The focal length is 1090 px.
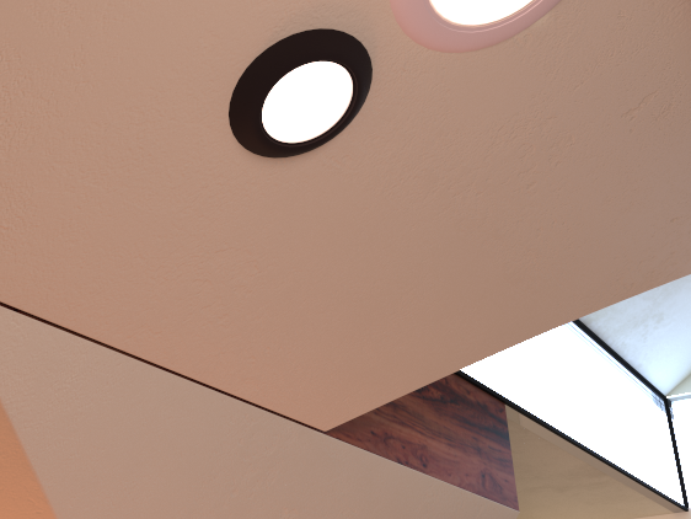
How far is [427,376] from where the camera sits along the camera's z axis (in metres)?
2.48

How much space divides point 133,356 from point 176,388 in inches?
5.4

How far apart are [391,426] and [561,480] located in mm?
2151

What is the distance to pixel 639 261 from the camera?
8.46ft

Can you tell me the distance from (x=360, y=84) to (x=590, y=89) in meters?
0.52

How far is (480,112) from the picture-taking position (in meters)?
1.92

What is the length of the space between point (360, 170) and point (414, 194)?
0.52ft

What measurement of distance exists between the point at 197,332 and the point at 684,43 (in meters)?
1.01

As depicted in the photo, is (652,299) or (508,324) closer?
(508,324)

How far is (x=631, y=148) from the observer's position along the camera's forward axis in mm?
2213

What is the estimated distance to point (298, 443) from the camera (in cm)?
236

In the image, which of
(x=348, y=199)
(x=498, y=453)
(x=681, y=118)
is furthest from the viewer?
(x=498, y=453)

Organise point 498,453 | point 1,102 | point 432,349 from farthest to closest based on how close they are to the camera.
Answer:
point 498,453
point 432,349
point 1,102

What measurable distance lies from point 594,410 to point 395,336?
2.58 m

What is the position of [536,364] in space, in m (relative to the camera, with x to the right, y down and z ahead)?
(0.71, 0.40, 4.11)

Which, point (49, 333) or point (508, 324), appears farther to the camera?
point (508, 324)

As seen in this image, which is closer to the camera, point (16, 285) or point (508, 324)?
point (16, 285)

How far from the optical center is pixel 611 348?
5005mm

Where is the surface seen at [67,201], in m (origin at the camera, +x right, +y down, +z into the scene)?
(-0.40, -0.08, 1.58)

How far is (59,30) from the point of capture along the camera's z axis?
4.57 feet

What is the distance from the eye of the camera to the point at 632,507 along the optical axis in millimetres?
5323

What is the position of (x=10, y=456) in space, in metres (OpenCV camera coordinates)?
(-0.57, 0.33, 1.79)

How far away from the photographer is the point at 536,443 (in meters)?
4.06
